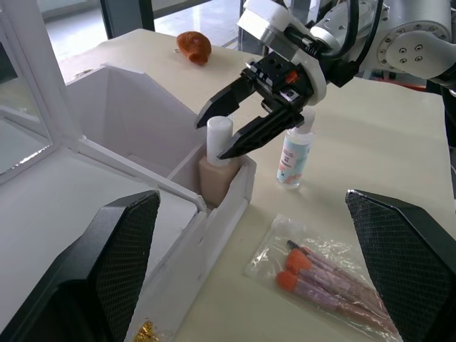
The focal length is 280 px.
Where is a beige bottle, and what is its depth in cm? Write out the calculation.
Location: (217, 172)
Endpoints: (203, 158), (238, 165)
Size in the image = √((238 - 203)² + (165 - 158)²) = 36 px
Real size ≈ 3.7 cm
Distance from the camera = focal length × real size / size in the image = 280 × 3.7 / 36 = 28.8 cm
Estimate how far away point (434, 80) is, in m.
0.265
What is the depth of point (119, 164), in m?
0.205
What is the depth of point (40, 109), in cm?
18.9
